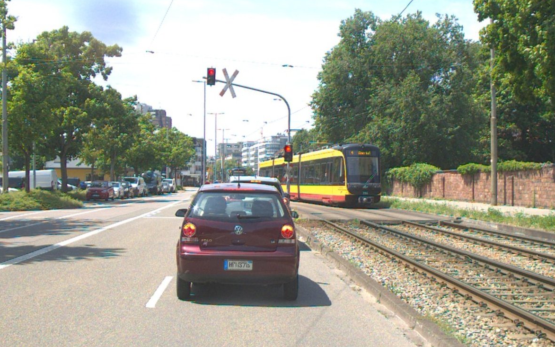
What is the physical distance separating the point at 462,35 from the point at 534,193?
43.9 metres

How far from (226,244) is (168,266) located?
13.9 feet

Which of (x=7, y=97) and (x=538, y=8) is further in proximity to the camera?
(x=7, y=97)

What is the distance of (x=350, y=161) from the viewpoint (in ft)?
142

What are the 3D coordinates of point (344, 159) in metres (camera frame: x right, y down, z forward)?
(3.71, -0.74, 42.52)

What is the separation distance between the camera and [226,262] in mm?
9457

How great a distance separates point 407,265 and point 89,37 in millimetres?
44734

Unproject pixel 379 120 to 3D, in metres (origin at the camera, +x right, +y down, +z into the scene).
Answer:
(9.75, -4.77, 73.64)

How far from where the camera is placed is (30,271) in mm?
12222

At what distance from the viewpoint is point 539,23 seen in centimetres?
2825

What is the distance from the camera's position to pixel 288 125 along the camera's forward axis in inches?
1389

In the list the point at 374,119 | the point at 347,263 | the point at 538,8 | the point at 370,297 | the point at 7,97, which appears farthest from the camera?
the point at 374,119

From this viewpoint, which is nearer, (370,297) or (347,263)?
(370,297)

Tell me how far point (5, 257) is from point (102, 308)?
6.45 meters

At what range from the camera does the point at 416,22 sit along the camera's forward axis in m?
77.3

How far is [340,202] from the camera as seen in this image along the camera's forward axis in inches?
1737

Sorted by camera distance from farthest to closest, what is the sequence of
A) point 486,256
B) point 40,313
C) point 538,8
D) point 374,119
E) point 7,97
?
point 374,119 → point 7,97 → point 538,8 → point 486,256 → point 40,313

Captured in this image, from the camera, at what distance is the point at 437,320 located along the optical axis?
8.27 meters

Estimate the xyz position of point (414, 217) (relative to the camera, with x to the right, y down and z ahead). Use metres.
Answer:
(5.48, 1.68, 30.87)

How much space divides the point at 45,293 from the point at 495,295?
6.35 meters

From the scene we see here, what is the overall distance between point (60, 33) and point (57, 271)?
44.4 meters

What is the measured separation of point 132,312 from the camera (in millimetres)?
8784

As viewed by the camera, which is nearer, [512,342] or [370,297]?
[512,342]
